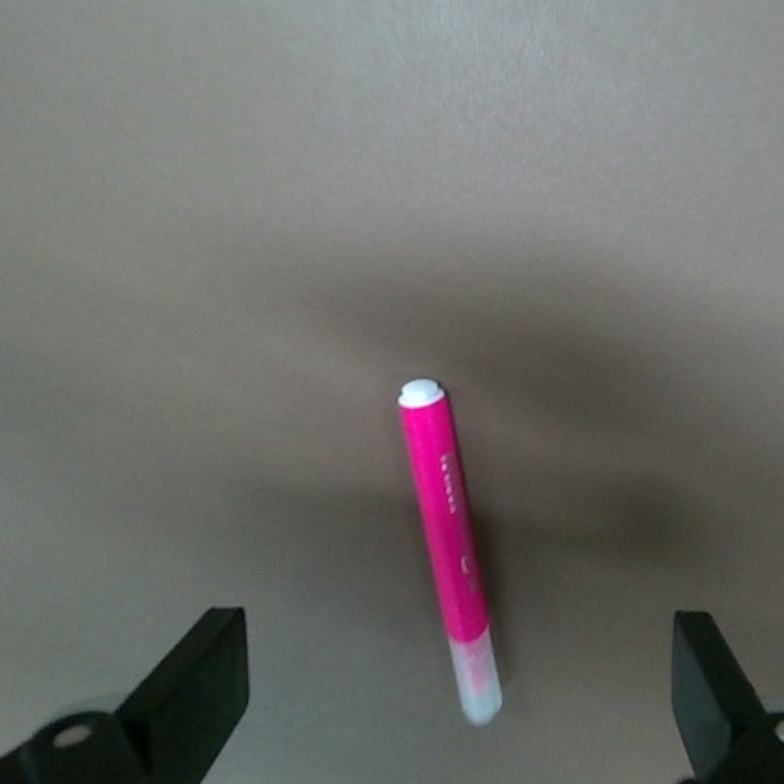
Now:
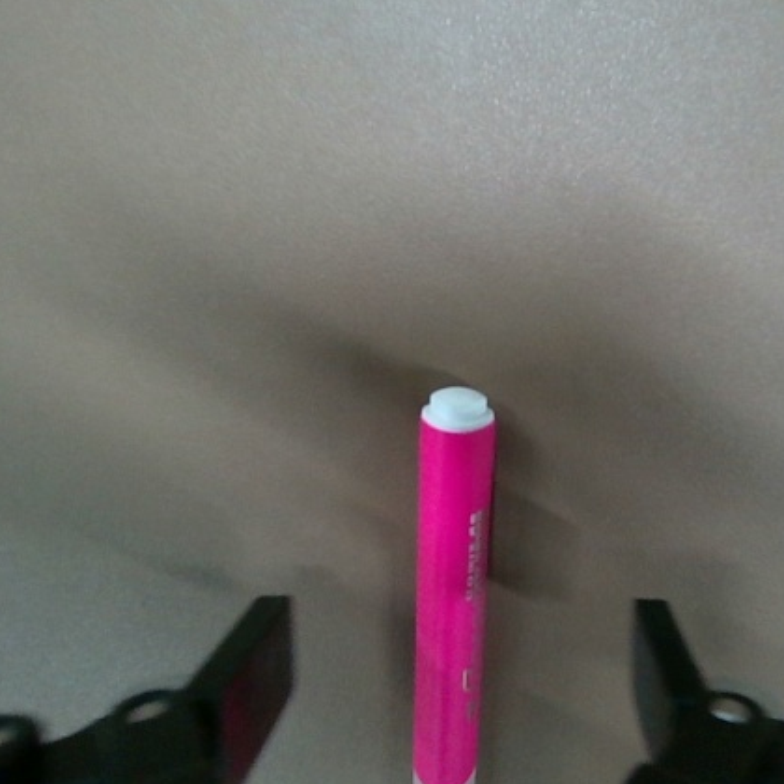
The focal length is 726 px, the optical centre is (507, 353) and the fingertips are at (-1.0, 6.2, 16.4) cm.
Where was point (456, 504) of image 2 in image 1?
[431, 452]
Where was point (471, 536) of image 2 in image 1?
[444, 470]
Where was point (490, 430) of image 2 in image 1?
[443, 403]
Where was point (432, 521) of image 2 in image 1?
[418, 462]
